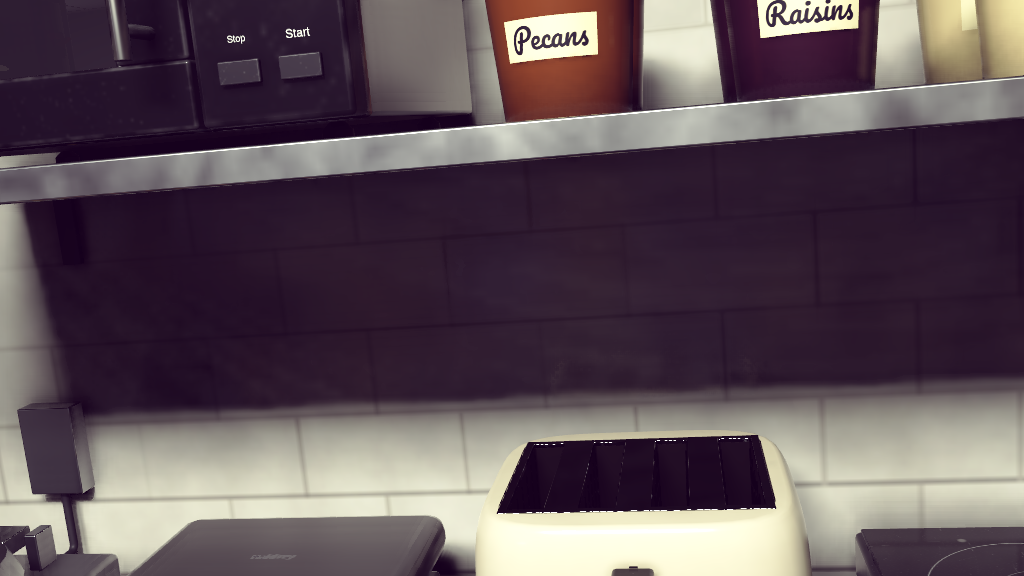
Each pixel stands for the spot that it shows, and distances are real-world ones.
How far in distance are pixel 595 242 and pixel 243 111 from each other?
1.587 feet

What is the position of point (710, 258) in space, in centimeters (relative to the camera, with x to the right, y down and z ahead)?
(21.2, -3.2, 104.2)

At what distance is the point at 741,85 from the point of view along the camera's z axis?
2.232ft

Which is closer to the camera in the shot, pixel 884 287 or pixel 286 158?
pixel 286 158

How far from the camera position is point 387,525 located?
1012 millimetres

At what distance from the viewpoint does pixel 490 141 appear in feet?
2.014

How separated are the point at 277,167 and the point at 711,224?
21.21 inches

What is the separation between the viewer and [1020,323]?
100.2 cm

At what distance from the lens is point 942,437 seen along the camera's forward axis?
1.036 metres

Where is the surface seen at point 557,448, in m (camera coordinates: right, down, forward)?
(0.047, 0.165, 1.003)

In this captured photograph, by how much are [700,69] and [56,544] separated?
98.1cm

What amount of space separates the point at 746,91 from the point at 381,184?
1.686 ft

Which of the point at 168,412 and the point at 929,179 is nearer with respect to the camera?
the point at 929,179

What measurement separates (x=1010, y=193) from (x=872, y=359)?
0.215 m

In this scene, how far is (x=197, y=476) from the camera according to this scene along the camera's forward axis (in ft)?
3.907

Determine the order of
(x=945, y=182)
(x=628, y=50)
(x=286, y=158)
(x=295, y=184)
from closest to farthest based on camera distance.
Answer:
(x=286, y=158) < (x=628, y=50) < (x=945, y=182) < (x=295, y=184)

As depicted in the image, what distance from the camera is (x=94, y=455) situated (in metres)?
1.209

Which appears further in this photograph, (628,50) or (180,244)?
(180,244)

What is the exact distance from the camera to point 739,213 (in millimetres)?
1028

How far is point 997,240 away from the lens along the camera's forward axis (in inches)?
39.03

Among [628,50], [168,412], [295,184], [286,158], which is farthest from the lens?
[168,412]

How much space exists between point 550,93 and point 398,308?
1.615ft

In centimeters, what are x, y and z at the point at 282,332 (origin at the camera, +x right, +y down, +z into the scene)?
(-26.8, 5.2, 113.8)
